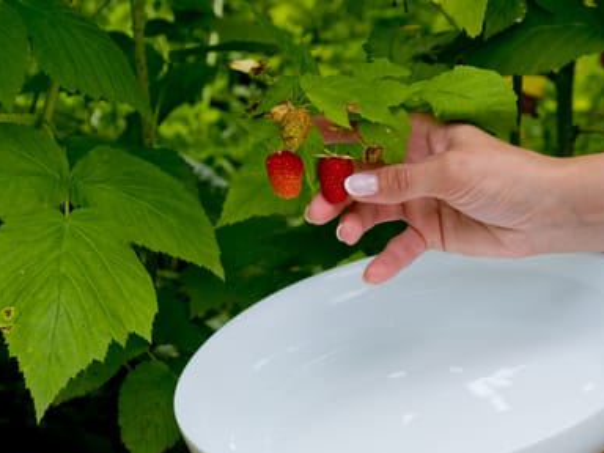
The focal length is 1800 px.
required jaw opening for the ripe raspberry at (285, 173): 0.02 m
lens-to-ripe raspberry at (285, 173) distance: 0.91 m
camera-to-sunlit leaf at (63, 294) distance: 0.87 m
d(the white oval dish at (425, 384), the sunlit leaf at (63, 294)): 0.22 m
